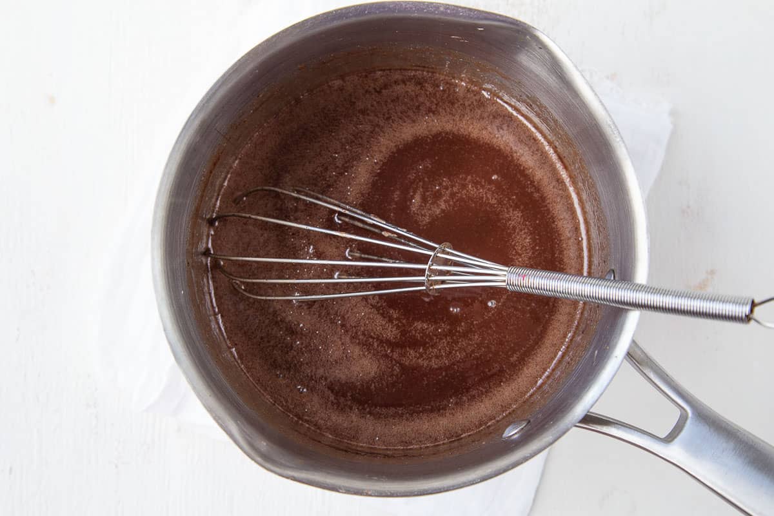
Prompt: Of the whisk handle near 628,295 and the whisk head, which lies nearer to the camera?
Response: the whisk handle

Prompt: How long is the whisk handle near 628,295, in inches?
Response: 3.1 inches

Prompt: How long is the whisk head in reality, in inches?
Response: 4.7 inches

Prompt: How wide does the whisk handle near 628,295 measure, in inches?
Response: 0.3 inches

